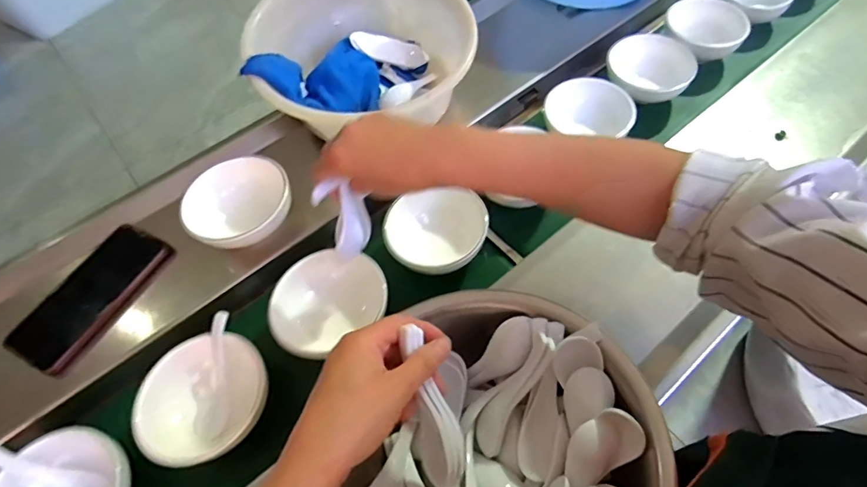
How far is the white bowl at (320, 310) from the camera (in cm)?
50.1
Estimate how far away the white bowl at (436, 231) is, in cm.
53.8
